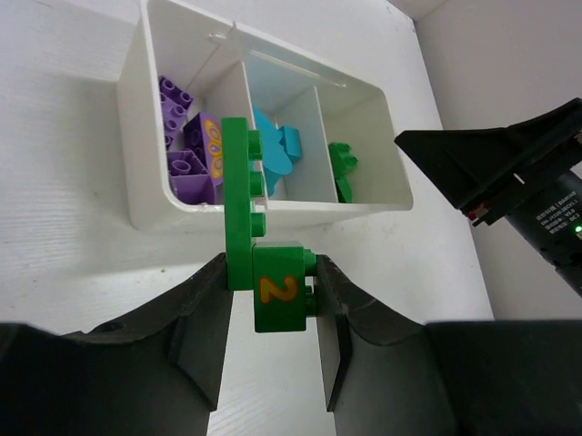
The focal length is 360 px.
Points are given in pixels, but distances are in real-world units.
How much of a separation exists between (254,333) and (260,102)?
221mm

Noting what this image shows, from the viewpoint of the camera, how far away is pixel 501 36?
69.3 cm

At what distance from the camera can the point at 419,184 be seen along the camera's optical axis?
1.967 ft

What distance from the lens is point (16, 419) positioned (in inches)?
1.37

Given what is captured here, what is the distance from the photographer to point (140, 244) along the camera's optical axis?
0.868 ft

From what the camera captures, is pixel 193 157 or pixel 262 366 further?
pixel 262 366

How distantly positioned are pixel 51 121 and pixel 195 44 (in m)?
0.115

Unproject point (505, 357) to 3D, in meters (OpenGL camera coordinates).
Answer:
(0.019, -0.012, -0.032)

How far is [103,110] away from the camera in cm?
27.0

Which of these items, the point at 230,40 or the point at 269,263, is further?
the point at 230,40

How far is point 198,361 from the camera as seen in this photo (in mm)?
87

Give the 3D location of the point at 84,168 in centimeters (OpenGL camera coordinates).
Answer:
(-14.9, 3.9, -25.1)

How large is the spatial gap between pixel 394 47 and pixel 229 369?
64.5 centimetres

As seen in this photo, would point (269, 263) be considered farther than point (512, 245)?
No

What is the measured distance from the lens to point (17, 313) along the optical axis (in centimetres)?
20.7

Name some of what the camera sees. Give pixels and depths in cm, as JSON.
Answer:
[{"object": "white tray", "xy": [146, 185], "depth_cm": 21.7}]

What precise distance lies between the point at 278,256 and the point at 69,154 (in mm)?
200

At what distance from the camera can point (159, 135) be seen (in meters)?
0.194
